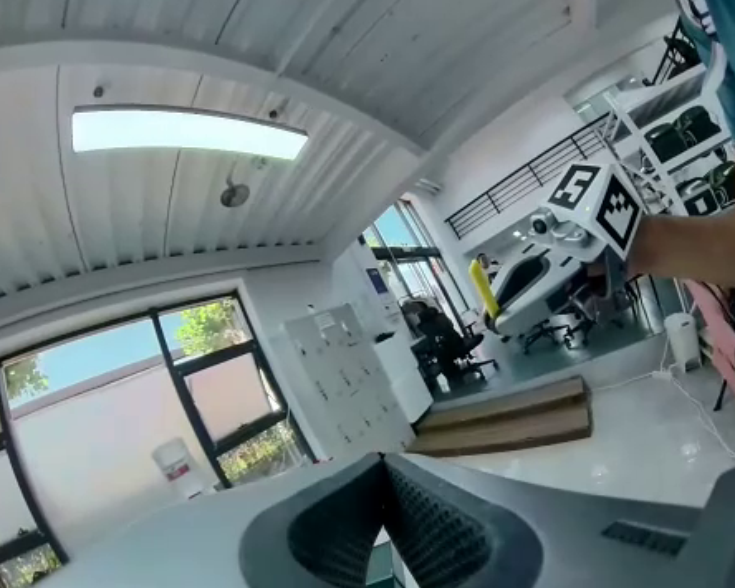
the surface at 427,206 depth (from camera) (feet) = 31
direct distance the surface at 427,206–the surface at 254,232 (feet) = 25
distance camera to the surface at 227,335 (feet) = 10
nearer of the surface at 254,232 and the surface at 391,212 = surface at 254,232
d(the surface at 391,212, the surface at 601,390) (feet) = 23
the surface at 313,176 observed depth (feet) = 9
3D distance between the surface at 227,335 and the surface at 505,245 (feet) = 33
the surface at 505,245 or the surface at 601,390 farther away = surface at 505,245
